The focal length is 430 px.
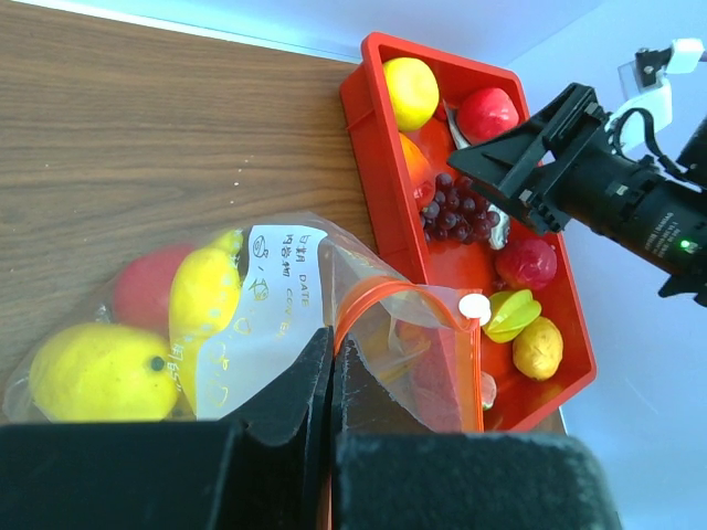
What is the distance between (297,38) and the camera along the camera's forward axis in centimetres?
47.5

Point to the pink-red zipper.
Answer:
(387, 289)

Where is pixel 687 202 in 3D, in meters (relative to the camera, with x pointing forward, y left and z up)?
(0.285, -0.219, 0.044)

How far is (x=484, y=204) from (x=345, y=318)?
40.9 centimetres

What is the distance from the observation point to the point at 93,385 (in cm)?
21.6

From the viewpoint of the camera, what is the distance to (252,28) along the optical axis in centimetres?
43.6

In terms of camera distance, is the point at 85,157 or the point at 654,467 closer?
the point at 85,157

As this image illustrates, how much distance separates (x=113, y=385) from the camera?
0.215 meters

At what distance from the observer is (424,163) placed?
1.470 ft

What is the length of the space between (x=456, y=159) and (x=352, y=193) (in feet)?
0.415

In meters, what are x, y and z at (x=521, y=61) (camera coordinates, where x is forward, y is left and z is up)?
(0.674, -0.254, 0.327)

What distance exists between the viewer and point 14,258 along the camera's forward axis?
0.278 meters

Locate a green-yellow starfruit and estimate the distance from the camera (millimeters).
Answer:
[510, 315], 528 millimeters

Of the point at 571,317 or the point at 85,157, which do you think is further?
the point at 571,317

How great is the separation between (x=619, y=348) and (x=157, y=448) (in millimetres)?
723

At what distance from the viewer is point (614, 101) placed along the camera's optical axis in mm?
590

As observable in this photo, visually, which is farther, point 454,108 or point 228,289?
point 454,108

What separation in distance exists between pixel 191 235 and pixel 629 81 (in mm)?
371

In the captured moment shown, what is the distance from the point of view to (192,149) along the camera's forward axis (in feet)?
1.205
